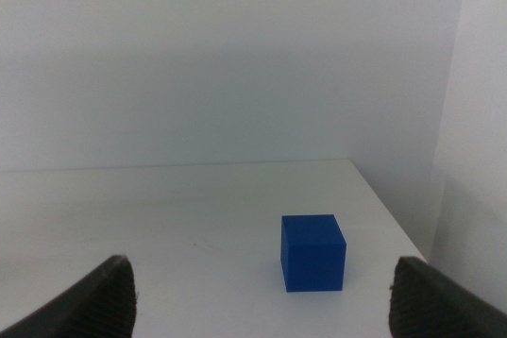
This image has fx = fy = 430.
In order to align with the blue cube, should the arm translate left or right?
Answer:
right
What's the approach distance from the fingertips to the blue cube in centimeters? A rough figure will do.
Answer:
22cm
